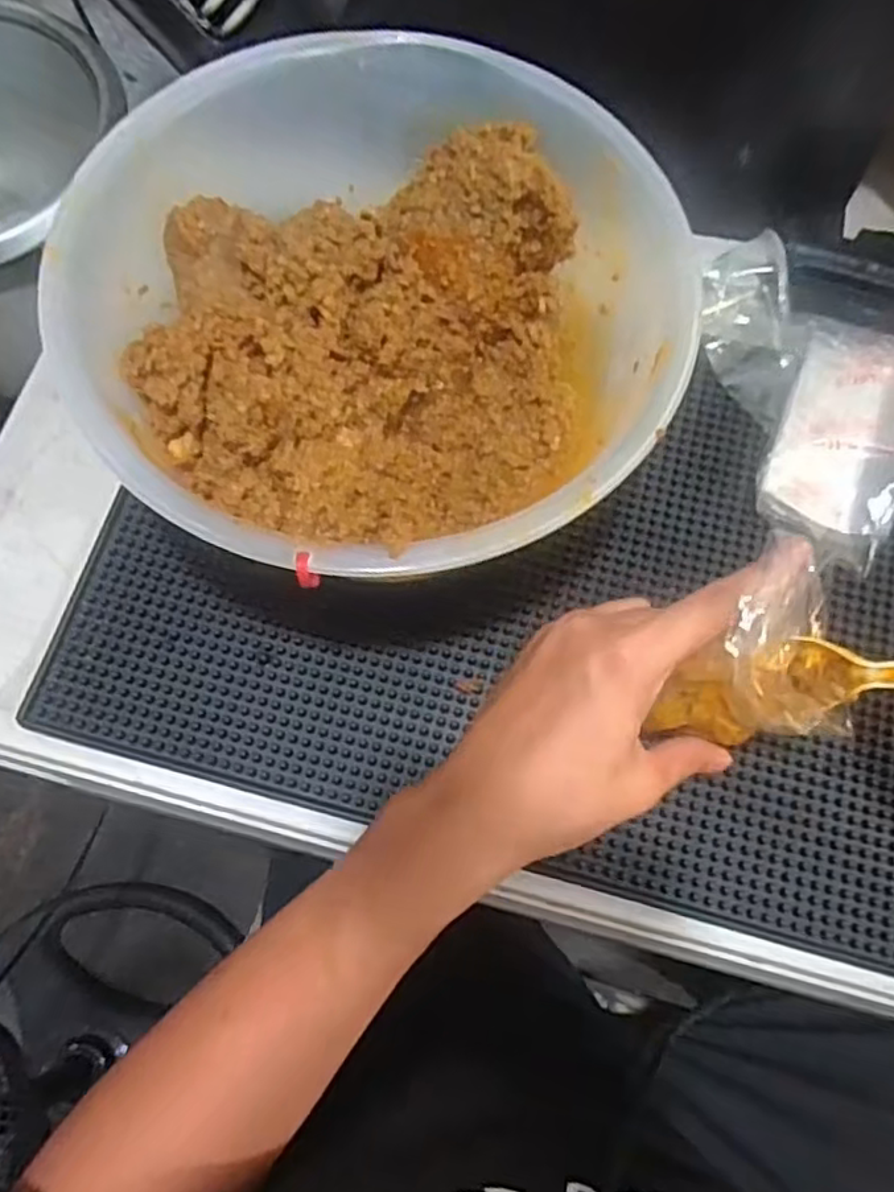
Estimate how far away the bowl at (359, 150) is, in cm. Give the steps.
Opposite edges: (39, 307), (699, 307)
True size ≈ 28.8 cm
Size in the image = 699 - 39 = 660 px
Focal length ≈ 780 px
Distance from the camera = focal length × true size / size in the image = 780 × 28.8 / 660 = 34.0 cm
